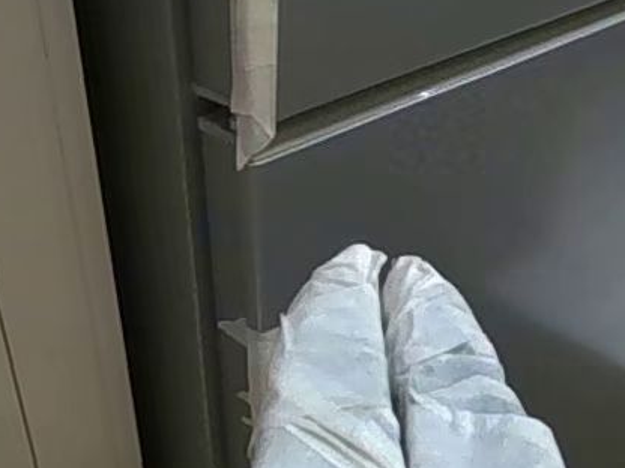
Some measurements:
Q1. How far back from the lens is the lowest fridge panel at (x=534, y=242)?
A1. 66.5 cm or so.

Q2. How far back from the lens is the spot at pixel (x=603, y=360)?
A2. 82.4 cm or so.

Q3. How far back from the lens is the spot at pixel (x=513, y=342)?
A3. 70.2 cm or so.

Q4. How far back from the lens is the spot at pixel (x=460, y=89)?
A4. 54.4 cm or so.

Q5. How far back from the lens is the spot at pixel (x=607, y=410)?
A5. 88.0 cm or so.

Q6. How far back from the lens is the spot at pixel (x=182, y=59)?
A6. 45.2 cm or so.

